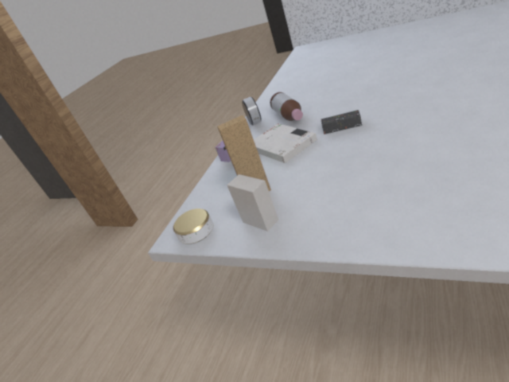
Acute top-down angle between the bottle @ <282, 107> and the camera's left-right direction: 71 deg
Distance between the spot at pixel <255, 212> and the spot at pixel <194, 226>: 143 millimetres
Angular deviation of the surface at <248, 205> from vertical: 0 deg
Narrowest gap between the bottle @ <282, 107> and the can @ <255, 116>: 47 millimetres
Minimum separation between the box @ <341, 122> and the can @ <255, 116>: 212 millimetres
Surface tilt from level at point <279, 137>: 0 deg
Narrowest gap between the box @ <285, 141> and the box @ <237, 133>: 92 millimetres
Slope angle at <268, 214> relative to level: 90 deg
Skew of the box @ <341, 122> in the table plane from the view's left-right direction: 5 deg
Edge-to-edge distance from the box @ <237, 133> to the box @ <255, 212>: 47 millimetres
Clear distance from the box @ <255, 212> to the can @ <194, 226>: 68 millimetres
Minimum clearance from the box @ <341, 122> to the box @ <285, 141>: 27 millimetres
